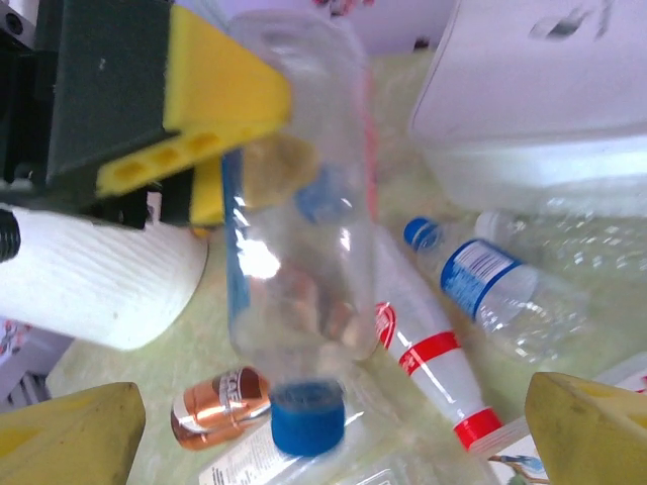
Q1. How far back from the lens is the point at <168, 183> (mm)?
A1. 181 mm

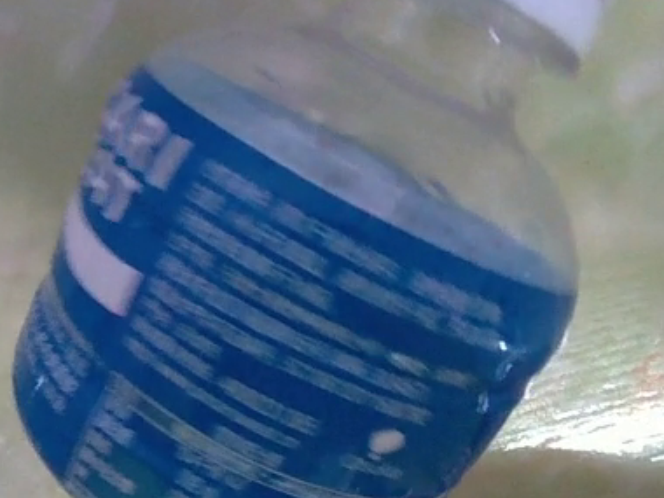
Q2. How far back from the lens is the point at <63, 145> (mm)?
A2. 121 mm

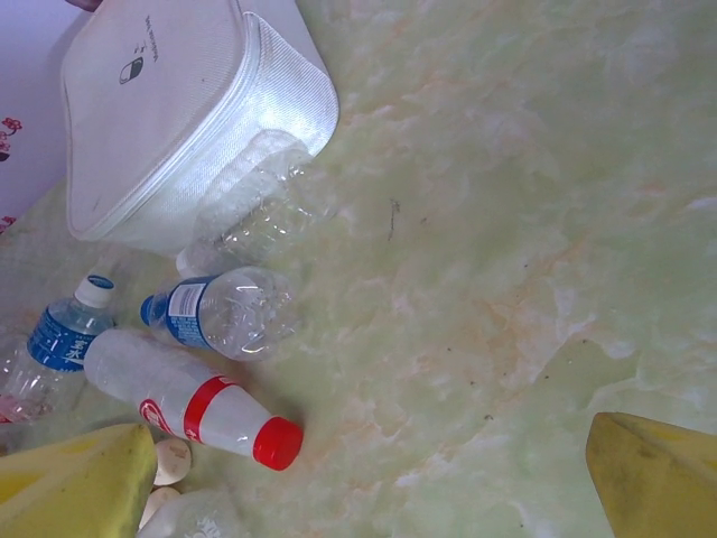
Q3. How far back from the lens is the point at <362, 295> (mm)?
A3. 290 mm

